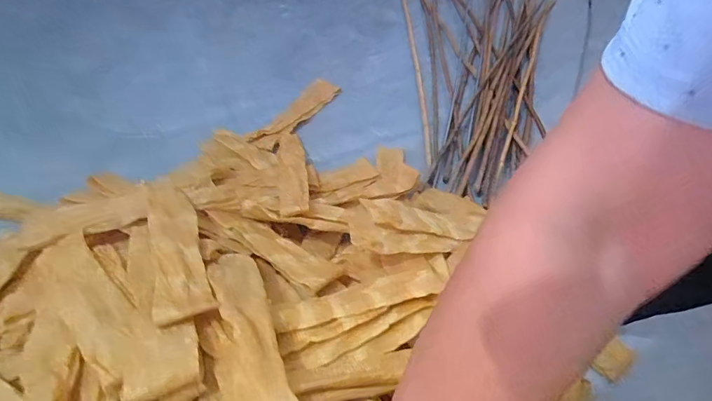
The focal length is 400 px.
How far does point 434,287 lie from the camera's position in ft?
1.942

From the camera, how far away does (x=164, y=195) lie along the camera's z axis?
2.482 ft

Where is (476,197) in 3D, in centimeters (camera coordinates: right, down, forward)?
(31.3, -0.8, 104.1)

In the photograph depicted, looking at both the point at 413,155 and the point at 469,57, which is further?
the point at 469,57

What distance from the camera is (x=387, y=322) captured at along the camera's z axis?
0.584 meters

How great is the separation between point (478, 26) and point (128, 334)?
156.4cm

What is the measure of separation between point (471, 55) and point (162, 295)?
50.99 inches

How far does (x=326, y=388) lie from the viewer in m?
0.492

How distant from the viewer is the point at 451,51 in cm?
146.1

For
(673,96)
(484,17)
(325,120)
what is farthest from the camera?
(484,17)

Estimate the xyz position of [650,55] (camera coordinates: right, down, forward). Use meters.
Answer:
(0.115, -0.056, 0.157)

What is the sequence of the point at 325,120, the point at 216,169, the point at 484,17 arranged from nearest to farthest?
the point at 216,169
the point at 325,120
the point at 484,17

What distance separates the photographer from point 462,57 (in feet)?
4.725

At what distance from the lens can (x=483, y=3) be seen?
169.6cm

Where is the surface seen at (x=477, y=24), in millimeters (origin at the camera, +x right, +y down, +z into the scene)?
(479, -695, 1587)

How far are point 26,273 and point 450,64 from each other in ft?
4.305

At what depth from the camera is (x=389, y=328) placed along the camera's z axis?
1.903ft

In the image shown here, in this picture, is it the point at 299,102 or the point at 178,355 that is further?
the point at 299,102

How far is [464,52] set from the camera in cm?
145.7

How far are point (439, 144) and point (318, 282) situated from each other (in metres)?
0.634

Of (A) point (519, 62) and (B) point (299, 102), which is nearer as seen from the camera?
(B) point (299, 102)

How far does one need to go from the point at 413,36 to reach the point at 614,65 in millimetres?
1449

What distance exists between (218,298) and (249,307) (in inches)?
1.88
